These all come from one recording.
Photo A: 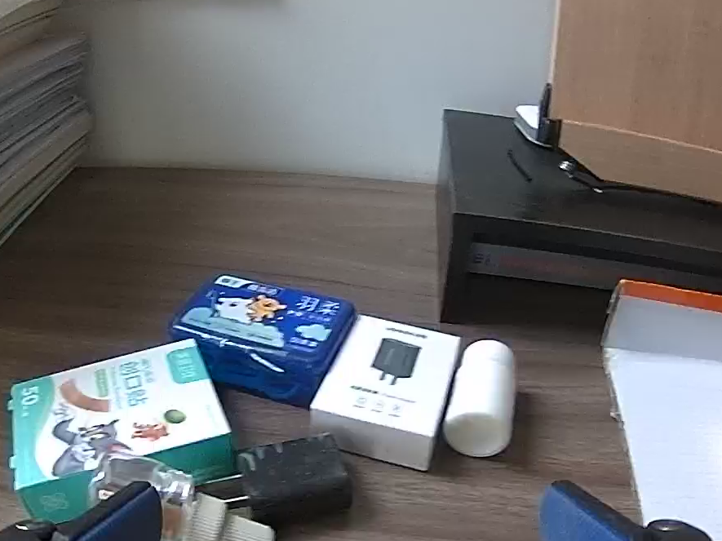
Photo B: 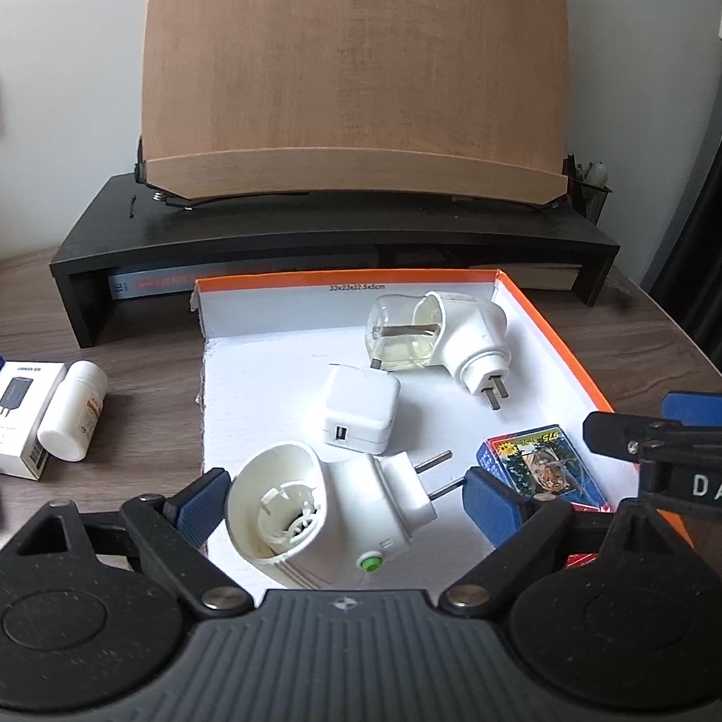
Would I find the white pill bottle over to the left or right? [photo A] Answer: Right.
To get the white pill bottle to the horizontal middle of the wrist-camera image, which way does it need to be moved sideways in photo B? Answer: Right.
